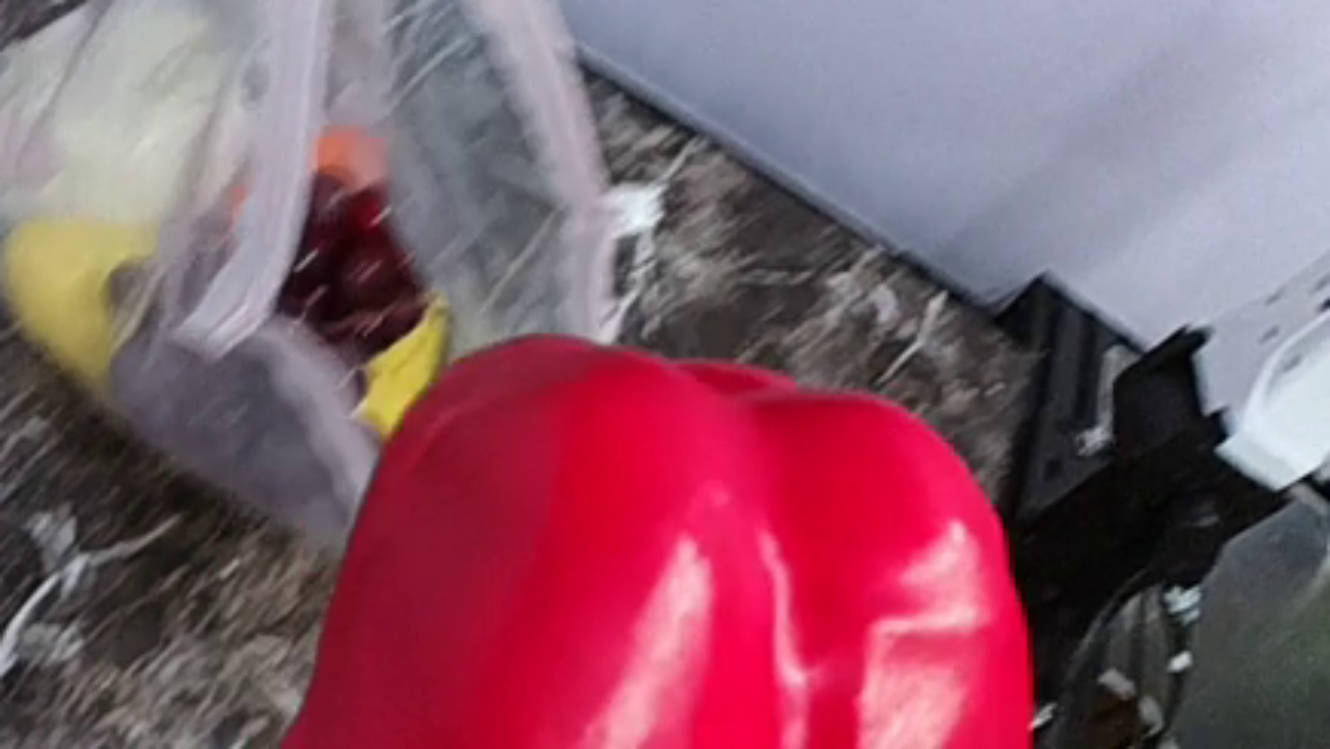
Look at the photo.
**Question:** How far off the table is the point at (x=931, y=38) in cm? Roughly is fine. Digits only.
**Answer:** 9

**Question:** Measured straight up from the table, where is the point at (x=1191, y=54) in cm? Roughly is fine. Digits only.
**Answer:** 18

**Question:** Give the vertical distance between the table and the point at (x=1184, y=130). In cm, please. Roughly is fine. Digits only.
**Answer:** 14

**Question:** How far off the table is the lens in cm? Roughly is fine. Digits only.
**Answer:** 36

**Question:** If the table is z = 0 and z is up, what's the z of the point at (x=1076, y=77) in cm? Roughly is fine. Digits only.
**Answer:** 12

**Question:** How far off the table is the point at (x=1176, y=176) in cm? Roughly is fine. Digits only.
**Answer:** 11

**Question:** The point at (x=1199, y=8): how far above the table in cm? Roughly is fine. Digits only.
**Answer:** 20

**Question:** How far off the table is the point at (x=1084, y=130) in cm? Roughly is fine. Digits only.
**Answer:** 10

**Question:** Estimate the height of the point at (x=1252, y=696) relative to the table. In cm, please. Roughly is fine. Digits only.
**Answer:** 0

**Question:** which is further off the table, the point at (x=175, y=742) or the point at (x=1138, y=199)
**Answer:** point at (x=1138, y=199)

